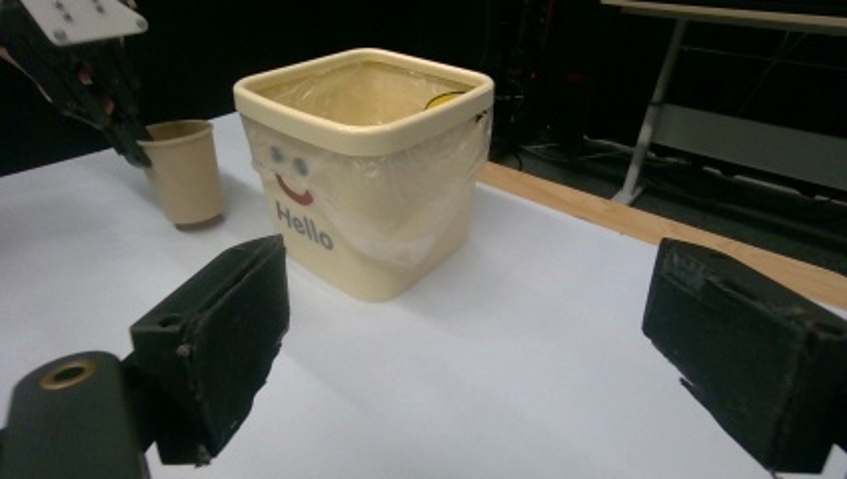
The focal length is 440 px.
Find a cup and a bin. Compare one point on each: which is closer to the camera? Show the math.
Cup: at (184, 174), depth ≈ 38.4 cm
Bin: at (368, 154), depth ≈ 26.3 cm
Comparison: 26.3 < 38.4
Closer to the camera: bin
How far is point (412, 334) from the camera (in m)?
0.323
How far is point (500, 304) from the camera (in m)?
0.351
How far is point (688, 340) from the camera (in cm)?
8.0
